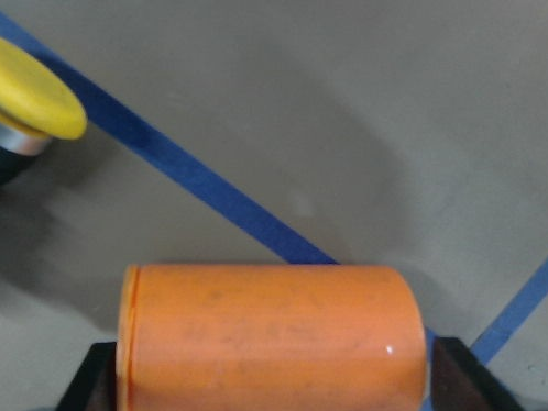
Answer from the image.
Prompt: Cropping steadily from the left border, which object starts losing pixels first: the yellow button at (4, 74) or the smooth orange plastic cylinder at (227, 347)?
(A) the yellow button (B) the smooth orange plastic cylinder
Response: (A)

Prompt: Which side of the image centre has room free of the yellow button at (4, 74), left or right?
(A) left (B) right
Response: (B)

